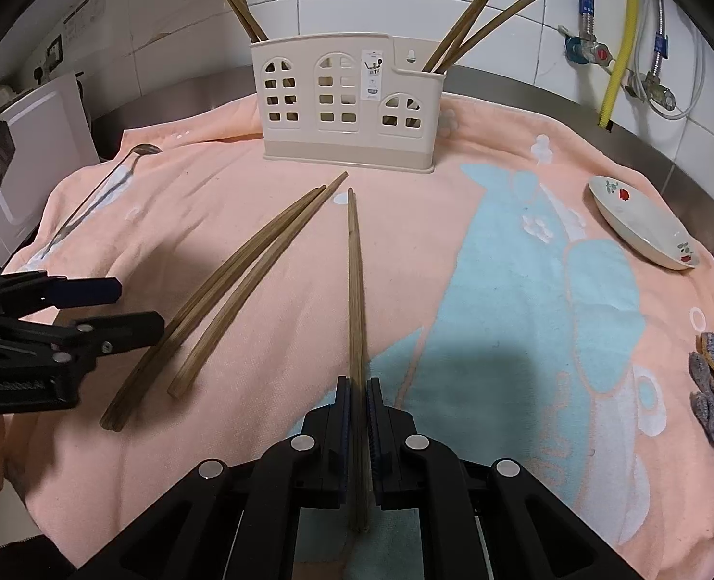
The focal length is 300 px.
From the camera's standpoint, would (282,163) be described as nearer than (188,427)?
No

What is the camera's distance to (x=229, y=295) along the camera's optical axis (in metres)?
0.165

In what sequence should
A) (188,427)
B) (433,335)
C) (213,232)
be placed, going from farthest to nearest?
(213,232) → (433,335) → (188,427)

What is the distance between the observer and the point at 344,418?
3.52 inches

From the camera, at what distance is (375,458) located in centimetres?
7.2

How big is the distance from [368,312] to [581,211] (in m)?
0.294

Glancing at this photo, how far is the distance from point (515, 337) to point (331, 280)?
111mm

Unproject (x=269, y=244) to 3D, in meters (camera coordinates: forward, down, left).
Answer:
(0.199, -0.033, 0.060)

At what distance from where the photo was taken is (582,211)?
0.262m

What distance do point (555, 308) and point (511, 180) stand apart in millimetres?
198

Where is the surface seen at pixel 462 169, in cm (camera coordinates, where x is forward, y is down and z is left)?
(30.2, -13.9, -11.9)

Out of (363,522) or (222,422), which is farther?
(222,422)

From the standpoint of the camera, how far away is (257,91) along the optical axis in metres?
0.252

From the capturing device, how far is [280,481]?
5.8 cm

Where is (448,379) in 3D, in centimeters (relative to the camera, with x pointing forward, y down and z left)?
(13.1, 4.2, -4.3)

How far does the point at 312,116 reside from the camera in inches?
10.24

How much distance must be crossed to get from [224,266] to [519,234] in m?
0.224

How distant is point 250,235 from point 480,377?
17.7 cm

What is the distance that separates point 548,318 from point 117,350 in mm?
235

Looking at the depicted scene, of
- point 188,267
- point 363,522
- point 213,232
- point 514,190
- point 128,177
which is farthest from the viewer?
point 128,177

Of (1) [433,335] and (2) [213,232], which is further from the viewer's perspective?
(2) [213,232]

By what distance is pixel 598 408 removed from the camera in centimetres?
11.2

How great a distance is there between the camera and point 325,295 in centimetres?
16.6
